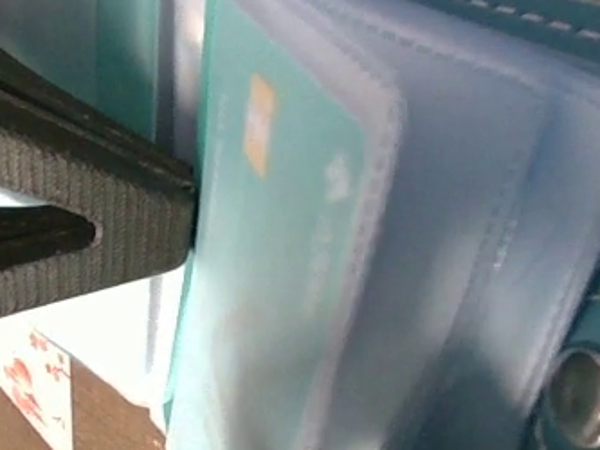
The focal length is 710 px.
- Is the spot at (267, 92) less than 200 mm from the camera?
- yes
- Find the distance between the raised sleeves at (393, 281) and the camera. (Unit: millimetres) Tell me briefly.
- The z-distance from the camera to the raised sleeves at (393, 281) is 76 mm.
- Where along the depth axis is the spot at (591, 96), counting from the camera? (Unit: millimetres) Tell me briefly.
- The spot at (591, 96) is at a depth of 67 mm.
